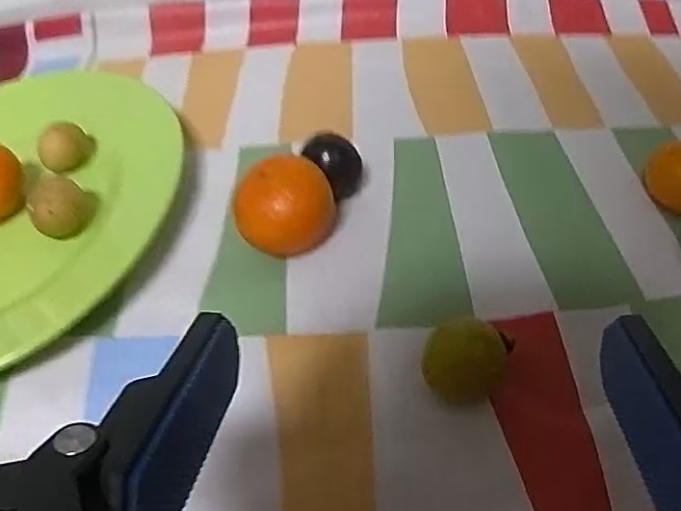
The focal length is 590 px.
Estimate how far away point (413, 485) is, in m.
0.164
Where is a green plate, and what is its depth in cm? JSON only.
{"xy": [117, 129], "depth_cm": 28.4}
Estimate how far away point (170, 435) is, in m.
0.079
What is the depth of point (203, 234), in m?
0.245
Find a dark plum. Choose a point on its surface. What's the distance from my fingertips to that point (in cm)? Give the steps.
Where the fingertips would meet: pixel (418, 322), depth ≈ 13.1 cm
Dark plum: pixel (331, 163), depth ≈ 25.3 cm
Forward = object depth - fingertip depth = 25.3 - 13.1 = 12.2 cm
Right of the fingertips ≈ -3.7 cm
Down from the fingertips ≈ -3.7 cm
Total distance = sqrt(forward^2 + right^2 + down^2) = sqrt(12.2^2 + (-3.7)^2 + (-3.7)^2) = 13.3 cm
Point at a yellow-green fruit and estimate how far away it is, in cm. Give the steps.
Location: (464, 362)
Opposite edges: (422, 349), (505, 374)
Apparent size = sqrt((505 - 422)^2 + (374 - 349)^2) = 87 px
Real size ≈ 2.8 cm
Distance from the camera = focal length * real size / apparent size = 590 * 2.8 / 87 = 19.0 cm
